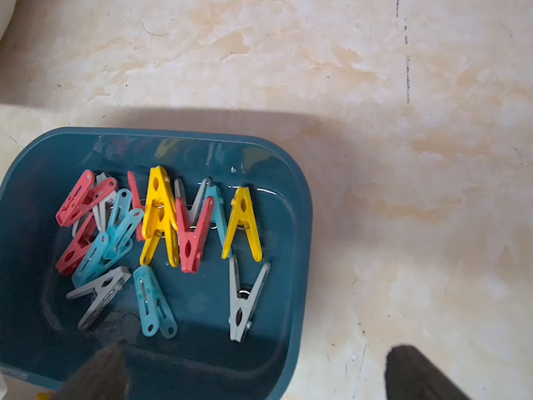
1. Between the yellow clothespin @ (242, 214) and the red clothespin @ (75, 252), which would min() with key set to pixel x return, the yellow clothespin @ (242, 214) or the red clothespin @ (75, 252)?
the red clothespin
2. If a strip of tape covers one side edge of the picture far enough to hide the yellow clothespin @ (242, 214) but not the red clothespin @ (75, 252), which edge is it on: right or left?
right
